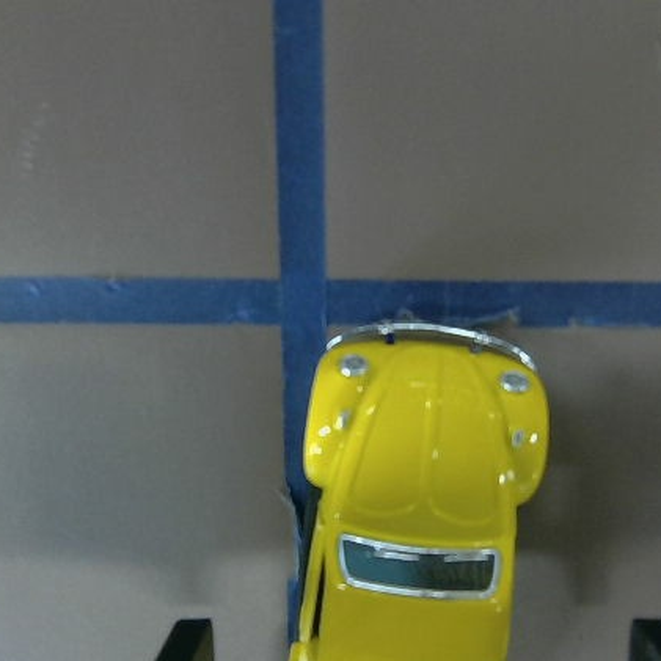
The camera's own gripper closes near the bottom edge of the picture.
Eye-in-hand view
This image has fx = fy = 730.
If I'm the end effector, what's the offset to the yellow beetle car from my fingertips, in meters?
Right by 0.000 m, up by 0.050 m and back by 0.018 m
